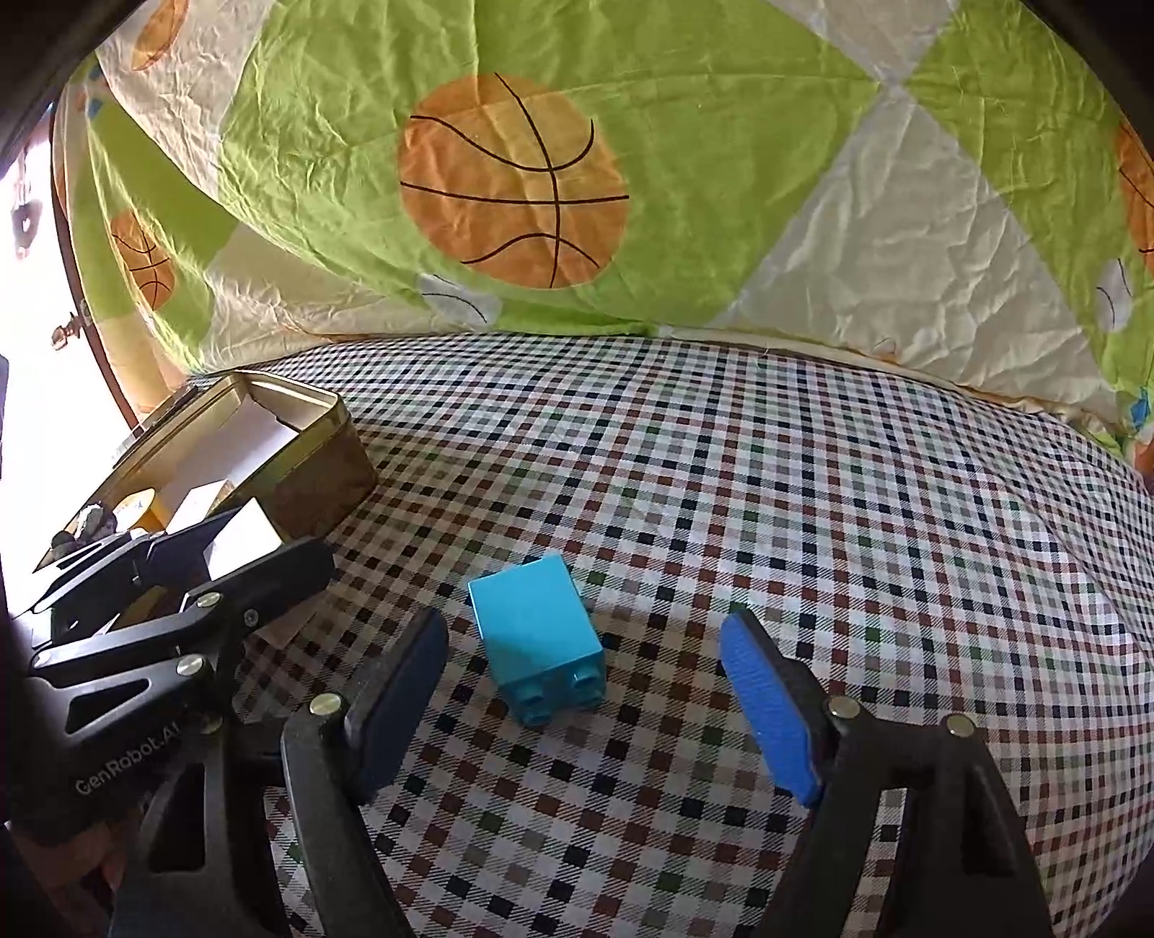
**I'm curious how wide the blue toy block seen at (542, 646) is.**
3.0 centimeters.

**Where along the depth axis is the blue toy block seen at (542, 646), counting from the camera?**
11.6 centimeters.

